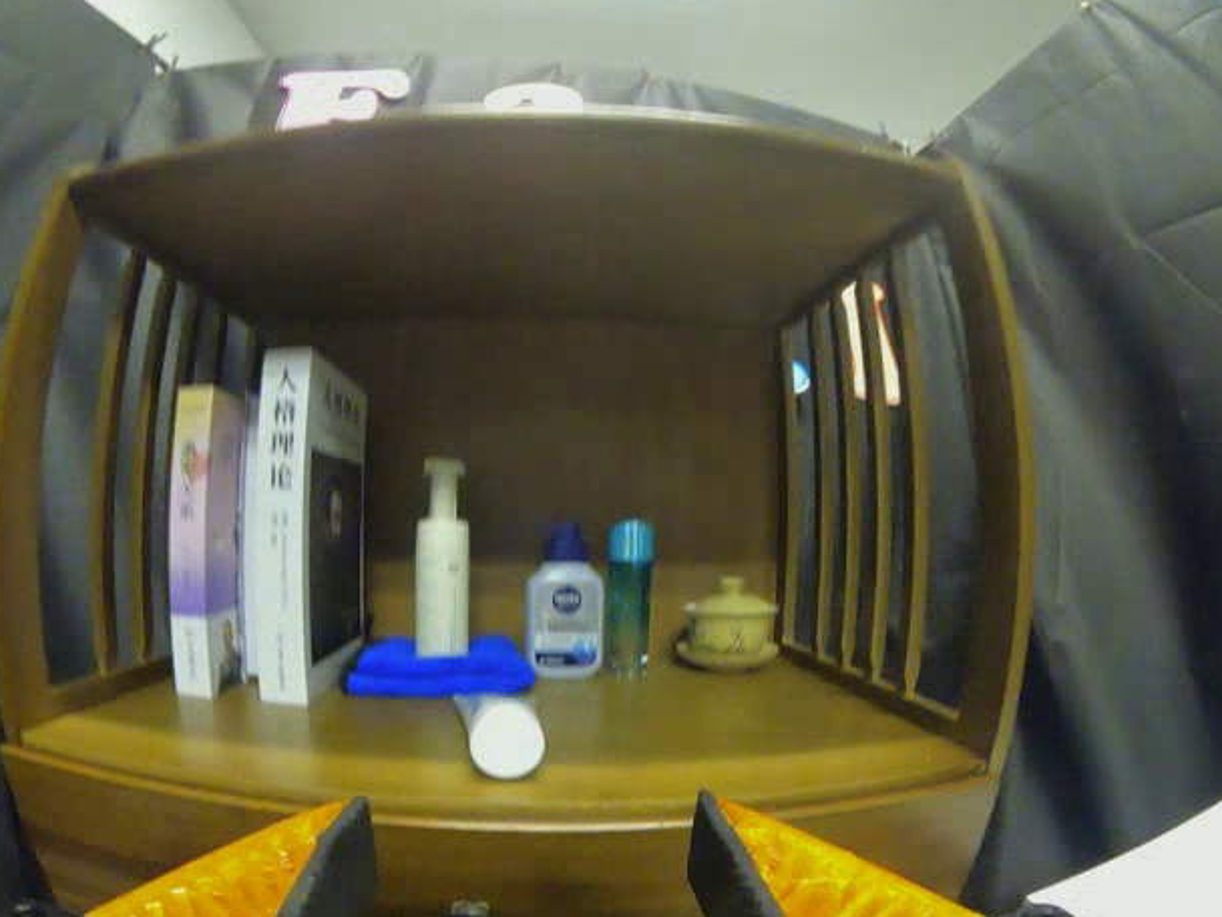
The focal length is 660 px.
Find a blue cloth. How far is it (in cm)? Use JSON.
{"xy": [485, 670], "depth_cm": 45.8}
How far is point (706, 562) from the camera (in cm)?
60.8
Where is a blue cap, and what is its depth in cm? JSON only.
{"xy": [628, 539], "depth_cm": 51.1}
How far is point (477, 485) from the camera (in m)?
0.598
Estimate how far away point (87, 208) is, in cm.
29.8
